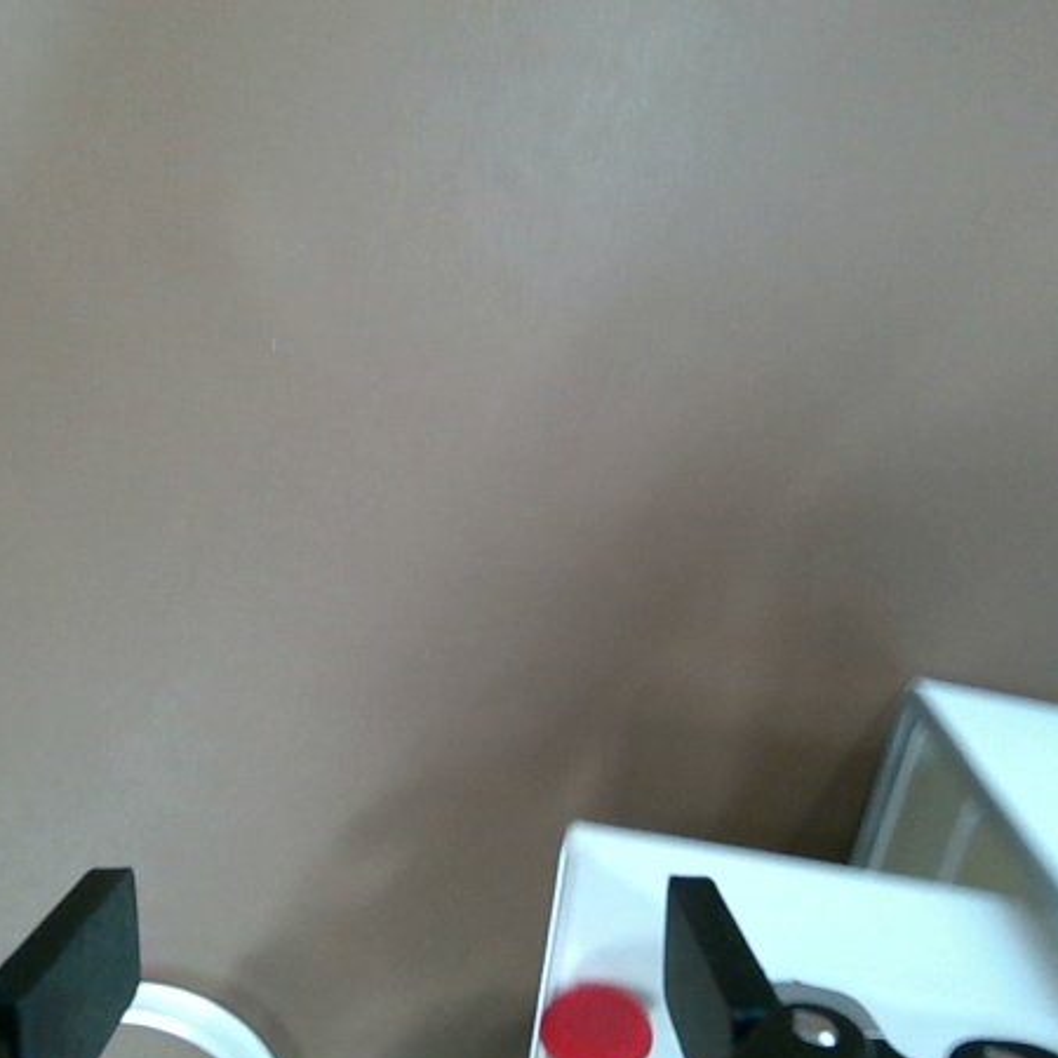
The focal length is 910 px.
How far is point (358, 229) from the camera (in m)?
0.40
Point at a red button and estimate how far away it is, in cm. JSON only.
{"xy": [596, 1028], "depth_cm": 29.2}
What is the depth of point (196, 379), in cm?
43.2
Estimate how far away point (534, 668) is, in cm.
45.2
